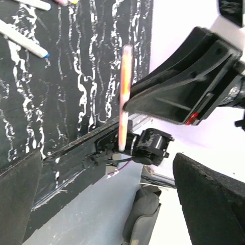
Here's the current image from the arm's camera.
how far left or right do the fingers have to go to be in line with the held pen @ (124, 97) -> 18 mm right.
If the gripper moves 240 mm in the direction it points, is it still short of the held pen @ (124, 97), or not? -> No.
